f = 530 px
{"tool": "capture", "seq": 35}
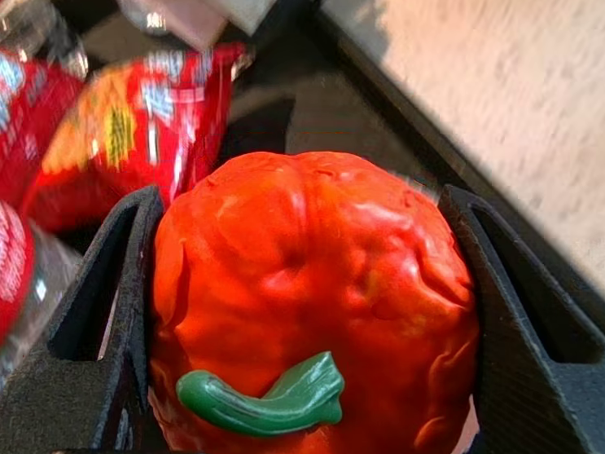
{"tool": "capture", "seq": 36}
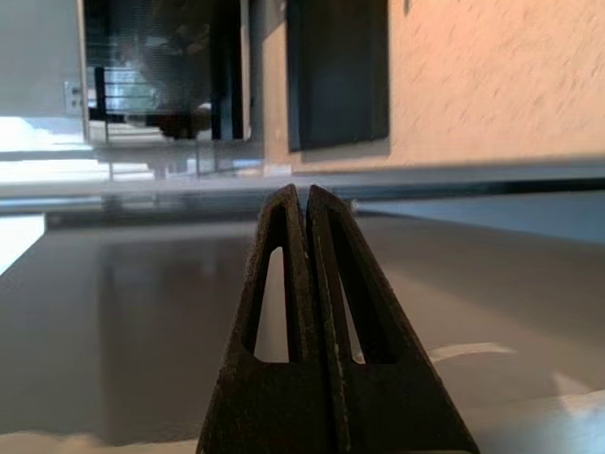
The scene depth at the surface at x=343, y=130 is 62.8 centimetres.
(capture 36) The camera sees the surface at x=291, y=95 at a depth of 78.6 centimetres.
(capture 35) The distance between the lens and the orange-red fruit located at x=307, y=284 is 8.4 centimetres.
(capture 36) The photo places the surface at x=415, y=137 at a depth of 49.2 centimetres.
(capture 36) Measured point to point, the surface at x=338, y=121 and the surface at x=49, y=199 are 39.1 centimetres apart.
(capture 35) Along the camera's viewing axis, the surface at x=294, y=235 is 8.3 centimetres out.
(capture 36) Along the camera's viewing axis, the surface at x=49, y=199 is 66.7 centimetres out.
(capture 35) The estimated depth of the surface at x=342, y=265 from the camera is 8.3 centimetres.
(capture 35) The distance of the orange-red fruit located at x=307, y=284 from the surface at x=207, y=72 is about 16.2 centimetres.
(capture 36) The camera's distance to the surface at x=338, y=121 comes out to 64.0 centimetres.
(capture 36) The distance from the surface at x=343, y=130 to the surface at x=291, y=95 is 19.0 centimetres.
